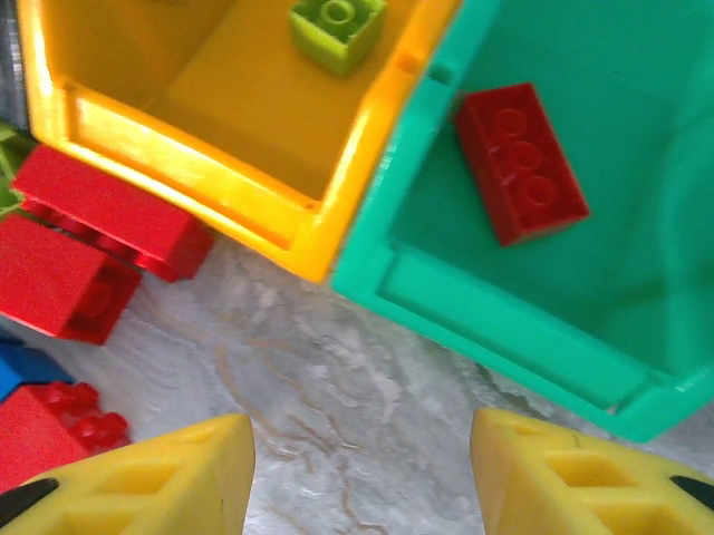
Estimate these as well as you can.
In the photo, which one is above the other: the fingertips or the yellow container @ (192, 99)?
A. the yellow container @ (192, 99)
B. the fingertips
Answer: A
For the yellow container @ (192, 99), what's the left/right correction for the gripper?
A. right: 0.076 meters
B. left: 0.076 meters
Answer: B
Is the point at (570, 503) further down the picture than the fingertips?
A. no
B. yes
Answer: B
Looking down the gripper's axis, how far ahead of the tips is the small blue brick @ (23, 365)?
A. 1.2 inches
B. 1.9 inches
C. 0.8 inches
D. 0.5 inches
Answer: B
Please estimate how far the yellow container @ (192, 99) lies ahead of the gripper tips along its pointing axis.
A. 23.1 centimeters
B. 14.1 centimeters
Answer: B
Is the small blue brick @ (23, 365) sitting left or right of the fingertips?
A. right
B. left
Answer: B
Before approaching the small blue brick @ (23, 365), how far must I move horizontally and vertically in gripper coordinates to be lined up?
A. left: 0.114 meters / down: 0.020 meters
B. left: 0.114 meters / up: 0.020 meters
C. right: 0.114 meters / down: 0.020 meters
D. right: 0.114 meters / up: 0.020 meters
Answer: A
